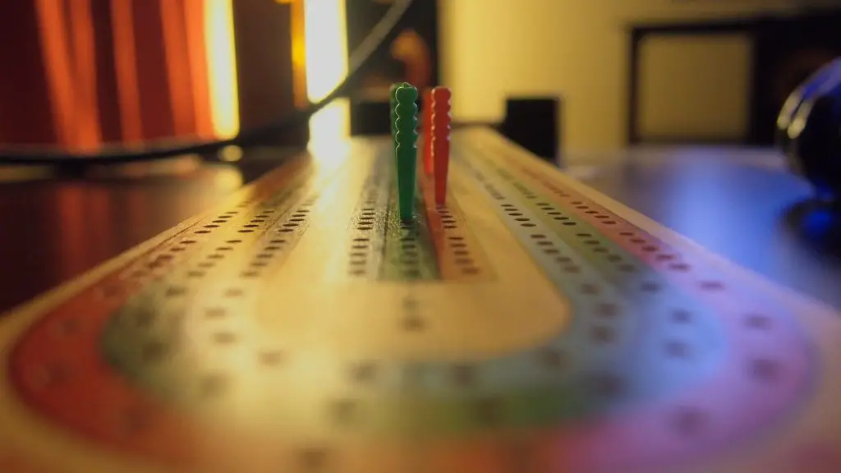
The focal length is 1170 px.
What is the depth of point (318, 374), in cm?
16.3
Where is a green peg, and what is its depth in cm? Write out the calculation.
Position in the image: (406, 147)
Endpoints: (406, 85), (406, 220)
Span in the image = 220 - 85 = 135 px
Physical span ≈ 2.7 cm
Depth = focal length * physical span / span in the image = 1170 * 2.7 / 135 = 23.4 cm
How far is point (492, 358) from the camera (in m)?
0.167
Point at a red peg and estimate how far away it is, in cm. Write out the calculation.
Position in the image: (441, 140)
Endpoints: (441, 87), (441, 204)
Span in the image = 204 - 87 = 117 px
Physical span ≈ 2.7 cm
Depth = focal length * physical span / span in the image = 1170 * 2.7 / 117 = 27.0 cm
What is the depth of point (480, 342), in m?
0.171
